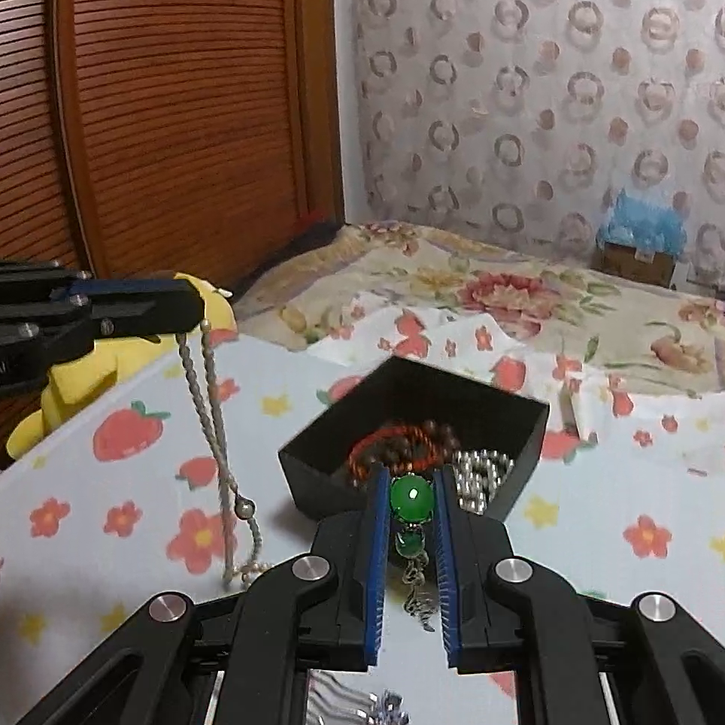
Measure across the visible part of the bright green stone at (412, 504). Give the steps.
Physical span ~ 1.3 cm
Opposite edges: (412, 474), (412, 523)
Span in the image = 523 - 474 = 49 px
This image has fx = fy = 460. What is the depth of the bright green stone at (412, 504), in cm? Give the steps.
Distance = focal length * physical span / span in the image = 460 * 1.3 / 49 = 12.2 cm
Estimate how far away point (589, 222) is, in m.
1.905
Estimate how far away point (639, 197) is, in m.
1.744
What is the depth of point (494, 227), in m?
2.126
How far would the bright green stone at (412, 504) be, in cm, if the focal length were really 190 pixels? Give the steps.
Distance = focal length * physical span / span in the image = 190 * 1.3 / 49 = 5.0 cm
